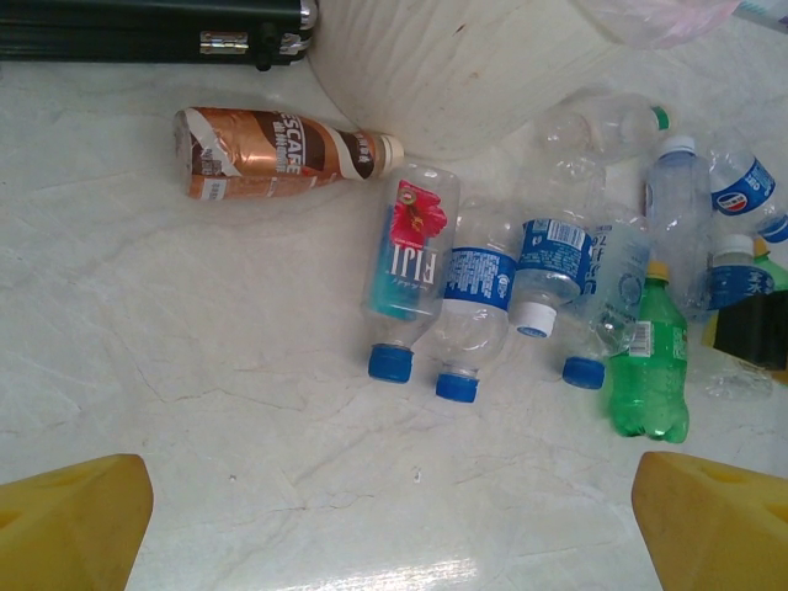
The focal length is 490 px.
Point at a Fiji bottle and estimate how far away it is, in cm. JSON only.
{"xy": [405, 272], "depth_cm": 33.9}
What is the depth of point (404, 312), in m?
0.337
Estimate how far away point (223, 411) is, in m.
0.329
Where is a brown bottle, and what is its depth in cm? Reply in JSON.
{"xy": [270, 150], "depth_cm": 31.2}
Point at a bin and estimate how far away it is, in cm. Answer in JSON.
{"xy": [457, 74], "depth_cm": 29.9}
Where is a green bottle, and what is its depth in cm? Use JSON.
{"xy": [650, 365], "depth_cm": 41.1}
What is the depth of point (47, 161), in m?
0.315
